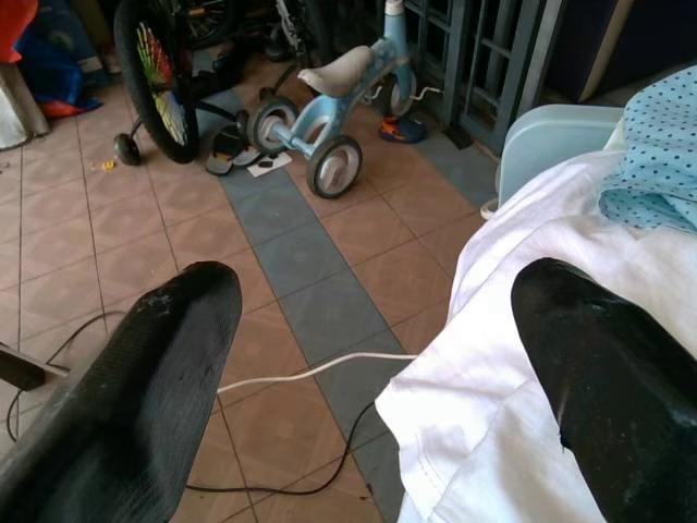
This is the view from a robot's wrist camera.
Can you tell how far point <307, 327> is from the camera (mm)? 942
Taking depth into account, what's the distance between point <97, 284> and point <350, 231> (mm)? 620
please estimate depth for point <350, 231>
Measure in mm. 1084
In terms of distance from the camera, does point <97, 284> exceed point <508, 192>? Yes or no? yes
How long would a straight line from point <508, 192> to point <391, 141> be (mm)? 929
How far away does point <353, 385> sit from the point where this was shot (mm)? 864
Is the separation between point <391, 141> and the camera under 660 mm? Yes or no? no
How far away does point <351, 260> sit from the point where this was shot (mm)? 1033
